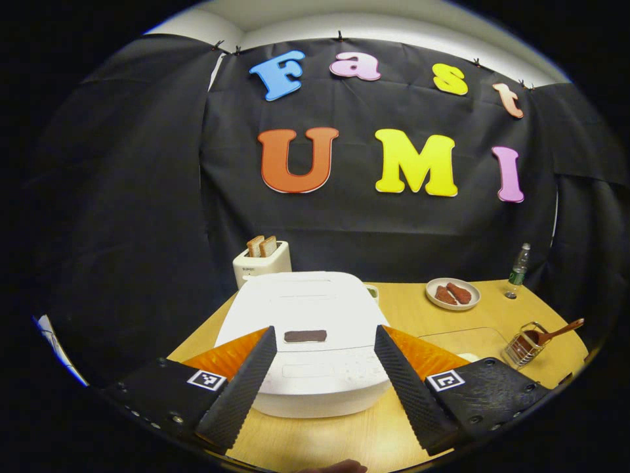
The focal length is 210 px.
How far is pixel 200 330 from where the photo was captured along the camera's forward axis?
0.46 metres

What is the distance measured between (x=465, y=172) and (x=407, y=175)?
281 millimetres

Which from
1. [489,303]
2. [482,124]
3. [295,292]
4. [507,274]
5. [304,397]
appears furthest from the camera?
[507,274]

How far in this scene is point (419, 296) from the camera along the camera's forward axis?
615 millimetres

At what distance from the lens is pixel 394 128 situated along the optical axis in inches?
27.67

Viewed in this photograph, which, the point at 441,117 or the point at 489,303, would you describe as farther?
the point at 441,117

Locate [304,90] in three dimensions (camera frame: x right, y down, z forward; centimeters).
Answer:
(-6.3, -71.3, 69.7)

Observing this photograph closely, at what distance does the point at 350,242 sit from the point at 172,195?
74.2 cm

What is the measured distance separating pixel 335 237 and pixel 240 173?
49.2cm

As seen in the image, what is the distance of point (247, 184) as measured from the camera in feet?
2.63

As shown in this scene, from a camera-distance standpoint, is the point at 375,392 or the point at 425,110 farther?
the point at 425,110

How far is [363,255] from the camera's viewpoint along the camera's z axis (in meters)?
0.82

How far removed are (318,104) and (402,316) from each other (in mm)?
941

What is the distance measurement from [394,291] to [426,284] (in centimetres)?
14.9

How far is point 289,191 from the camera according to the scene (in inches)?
31.72

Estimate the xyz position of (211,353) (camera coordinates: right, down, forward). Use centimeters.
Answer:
(-6.2, 7.6, 9.3)

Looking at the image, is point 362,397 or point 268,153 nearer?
point 362,397

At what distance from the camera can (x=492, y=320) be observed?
1.324 ft

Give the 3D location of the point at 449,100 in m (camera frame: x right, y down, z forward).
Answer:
(0.584, -0.713, 0.602)

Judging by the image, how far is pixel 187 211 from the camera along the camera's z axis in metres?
0.73

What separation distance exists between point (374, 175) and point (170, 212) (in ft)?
2.66

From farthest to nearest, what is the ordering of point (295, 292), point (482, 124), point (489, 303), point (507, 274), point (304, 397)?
point (507, 274) > point (482, 124) > point (489, 303) > point (295, 292) > point (304, 397)

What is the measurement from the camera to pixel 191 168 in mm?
712
